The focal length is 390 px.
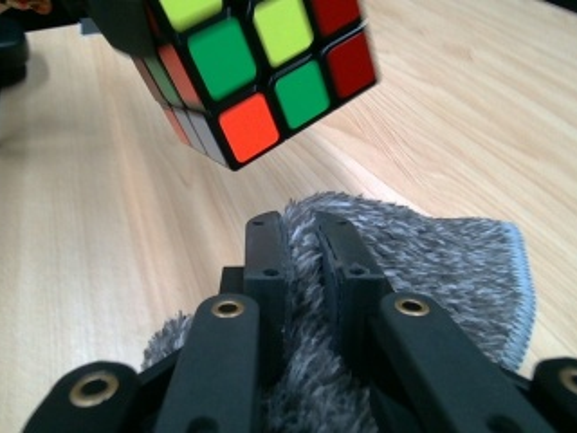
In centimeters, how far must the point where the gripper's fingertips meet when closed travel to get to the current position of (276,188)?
14.3

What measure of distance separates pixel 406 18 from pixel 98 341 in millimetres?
447

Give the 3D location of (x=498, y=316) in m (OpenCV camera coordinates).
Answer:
(0.049, 0.023, 0.094)

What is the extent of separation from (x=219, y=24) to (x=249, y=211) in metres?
0.156

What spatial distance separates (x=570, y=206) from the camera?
24.9 centimetres

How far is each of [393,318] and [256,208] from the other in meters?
0.178

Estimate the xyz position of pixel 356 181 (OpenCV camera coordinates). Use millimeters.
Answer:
(44, -23, 259)

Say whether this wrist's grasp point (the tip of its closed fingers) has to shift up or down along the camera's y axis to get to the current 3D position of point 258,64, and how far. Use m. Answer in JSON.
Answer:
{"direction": "up", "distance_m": 0.046}

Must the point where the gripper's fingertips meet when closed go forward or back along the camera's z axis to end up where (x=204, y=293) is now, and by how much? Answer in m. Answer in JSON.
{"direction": "forward", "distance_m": 0.086}

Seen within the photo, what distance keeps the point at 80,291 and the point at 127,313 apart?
31mm

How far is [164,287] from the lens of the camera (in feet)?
0.656

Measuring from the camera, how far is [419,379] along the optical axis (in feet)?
0.181

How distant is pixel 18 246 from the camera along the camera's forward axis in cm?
21.5

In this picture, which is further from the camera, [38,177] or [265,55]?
[38,177]

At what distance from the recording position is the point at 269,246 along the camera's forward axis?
0.291ft

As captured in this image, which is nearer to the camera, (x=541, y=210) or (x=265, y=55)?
(x=265, y=55)

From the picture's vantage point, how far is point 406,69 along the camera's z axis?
36.6cm

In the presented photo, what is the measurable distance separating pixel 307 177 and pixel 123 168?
0.413ft

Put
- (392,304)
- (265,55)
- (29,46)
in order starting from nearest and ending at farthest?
(392,304)
(265,55)
(29,46)

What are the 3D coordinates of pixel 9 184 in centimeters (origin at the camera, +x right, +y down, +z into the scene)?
(-18.6, -2.1, 24.8)

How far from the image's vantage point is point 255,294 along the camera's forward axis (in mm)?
76

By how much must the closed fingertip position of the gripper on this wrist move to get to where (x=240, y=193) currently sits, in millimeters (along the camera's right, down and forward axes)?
(-32, -23, 136)

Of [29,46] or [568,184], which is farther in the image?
[29,46]

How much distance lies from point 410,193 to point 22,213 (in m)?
0.243

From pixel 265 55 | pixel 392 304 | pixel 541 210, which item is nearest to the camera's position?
pixel 392 304

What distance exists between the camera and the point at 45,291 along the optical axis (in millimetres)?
196

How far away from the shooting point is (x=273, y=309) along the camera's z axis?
77 mm
